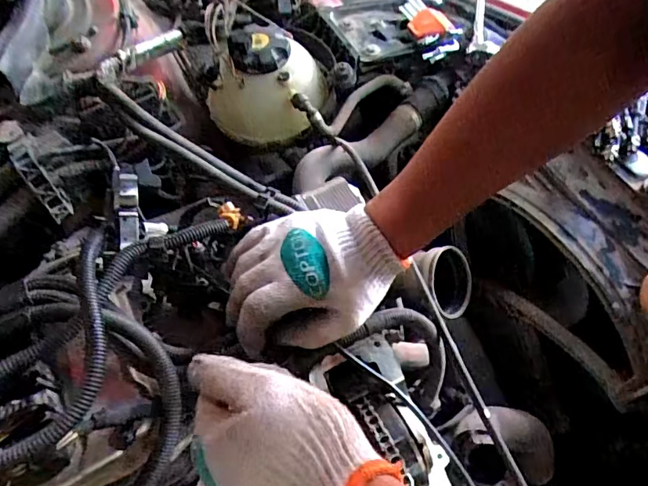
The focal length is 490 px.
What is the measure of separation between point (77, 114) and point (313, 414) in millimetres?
507

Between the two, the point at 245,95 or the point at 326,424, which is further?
the point at 245,95

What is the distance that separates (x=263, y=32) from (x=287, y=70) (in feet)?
0.201

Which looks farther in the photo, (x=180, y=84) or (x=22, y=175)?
(x=180, y=84)

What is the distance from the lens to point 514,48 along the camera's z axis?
1.020ft

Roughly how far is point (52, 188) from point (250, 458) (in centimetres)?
45.0

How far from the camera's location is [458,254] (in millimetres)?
590

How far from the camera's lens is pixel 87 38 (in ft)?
2.016

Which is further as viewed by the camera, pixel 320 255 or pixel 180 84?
pixel 180 84

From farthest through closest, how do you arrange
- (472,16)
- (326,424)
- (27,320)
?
(472,16)
(27,320)
(326,424)

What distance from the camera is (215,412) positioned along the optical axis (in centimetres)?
28.5

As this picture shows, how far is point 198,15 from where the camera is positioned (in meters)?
0.739

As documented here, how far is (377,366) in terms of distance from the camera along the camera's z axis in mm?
451

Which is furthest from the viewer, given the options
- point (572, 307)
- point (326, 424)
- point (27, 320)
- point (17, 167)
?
point (572, 307)

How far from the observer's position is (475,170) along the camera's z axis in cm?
35.5

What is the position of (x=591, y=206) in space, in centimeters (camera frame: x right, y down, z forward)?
(32.9, -4.5, 60.0)

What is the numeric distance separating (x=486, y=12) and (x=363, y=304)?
20.78 inches

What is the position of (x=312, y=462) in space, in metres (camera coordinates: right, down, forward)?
(-0.006, 0.117, 0.258)

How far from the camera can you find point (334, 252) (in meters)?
0.403

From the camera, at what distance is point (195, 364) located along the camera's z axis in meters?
0.311

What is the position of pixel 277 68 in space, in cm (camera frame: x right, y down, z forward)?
(-6.2, -23.2, 64.8)

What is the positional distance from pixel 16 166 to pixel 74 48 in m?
0.179

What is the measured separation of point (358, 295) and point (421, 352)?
0.173m
